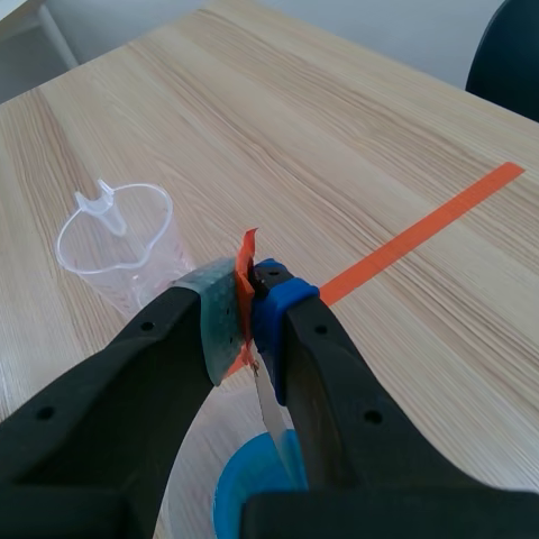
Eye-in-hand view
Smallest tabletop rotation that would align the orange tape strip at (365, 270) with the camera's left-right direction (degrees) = 31
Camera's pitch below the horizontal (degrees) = 50
